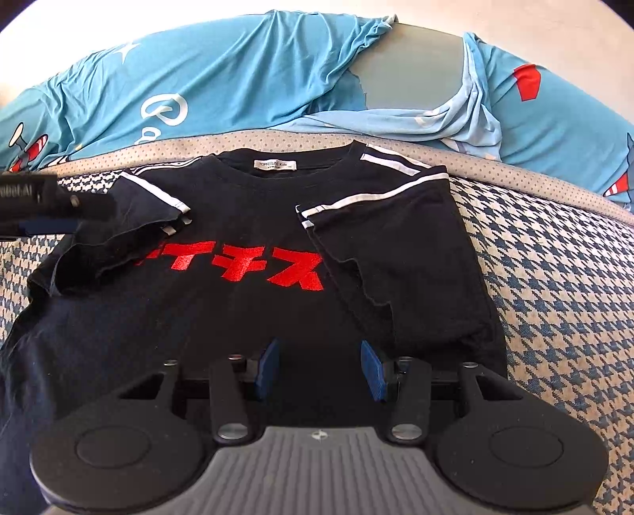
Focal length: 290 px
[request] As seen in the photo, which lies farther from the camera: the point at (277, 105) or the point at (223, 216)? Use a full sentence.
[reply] Of the point at (277, 105) and the point at (223, 216), the more remote from the camera is the point at (277, 105).
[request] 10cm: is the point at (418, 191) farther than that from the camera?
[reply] Yes.
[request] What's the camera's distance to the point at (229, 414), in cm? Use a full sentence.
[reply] The point at (229, 414) has a depth from the camera of 6.1cm.
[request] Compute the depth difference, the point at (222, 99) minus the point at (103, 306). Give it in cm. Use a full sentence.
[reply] The range offset of the point at (222, 99) beyond the point at (103, 306) is 12.3cm.
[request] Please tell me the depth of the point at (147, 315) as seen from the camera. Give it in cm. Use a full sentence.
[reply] The distance between the lens and the point at (147, 315) is 18.2cm.
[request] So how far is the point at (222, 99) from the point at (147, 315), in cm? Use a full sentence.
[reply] Measured in 3D, the distance from the point at (222, 99) to the point at (147, 315) is 27.4cm.
